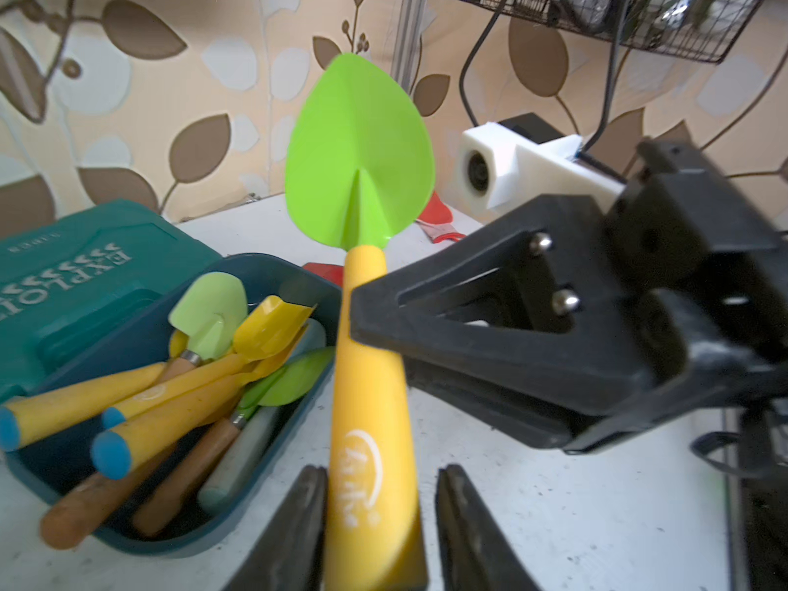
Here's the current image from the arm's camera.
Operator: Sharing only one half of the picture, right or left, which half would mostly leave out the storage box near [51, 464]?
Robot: Right.
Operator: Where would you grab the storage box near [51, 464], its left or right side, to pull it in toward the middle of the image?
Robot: Right.
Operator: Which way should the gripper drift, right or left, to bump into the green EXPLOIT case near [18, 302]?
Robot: Left.
